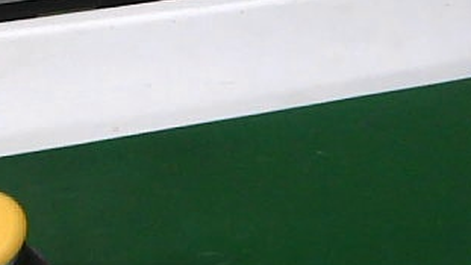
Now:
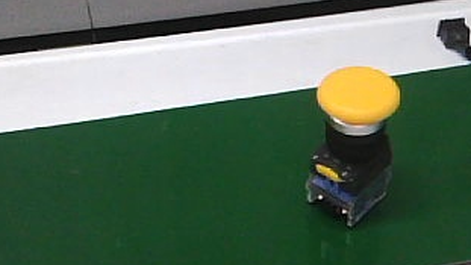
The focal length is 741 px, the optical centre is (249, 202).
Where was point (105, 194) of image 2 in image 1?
[123, 235]
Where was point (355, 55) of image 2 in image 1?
[391, 24]
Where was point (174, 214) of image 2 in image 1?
[201, 261]
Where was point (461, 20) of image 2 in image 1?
out of view
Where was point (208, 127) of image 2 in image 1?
[234, 148]
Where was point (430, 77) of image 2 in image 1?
out of view
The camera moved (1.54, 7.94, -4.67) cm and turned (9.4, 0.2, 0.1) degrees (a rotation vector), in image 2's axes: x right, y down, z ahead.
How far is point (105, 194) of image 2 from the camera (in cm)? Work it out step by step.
Same point in image 1: (123, 235)
Lens distortion: small
Without the rotation = (123, 235) rotated by (-9.4, -0.2, -0.1) degrees = (118, 359)
Disparity in y = 359 - 194 = 165 px
Pixels from centre = 359 - 202 = 157 px
Depth = (focal length · move down - pixels from centre · move ahead) / disparity = (741 · 7.94 - 157 · (-4.67)) / 165 = (5883.54 - (-733.19)) / 165 = 6616.73 / 165 = 40.1 cm
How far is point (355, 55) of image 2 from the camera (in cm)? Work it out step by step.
Same point in image 1: (391, 24)
Lens distortion: small
Without the rotation = (391, 24) rotated by (-9.4, -0.2, -0.1) degrees = (385, 149)
Disparity in y = 149 - 55 = 94 px
Pixels from centre = 149 - 202 = -53 px
Depth = (focal length · move down - pixels from centre · move ahead) / disparity = (741 · 7.94 - (-53) · (-4.67)) / 94 = (5883.54 - 247.51) / 94 = 5636.03 / 94 = 60.0 cm
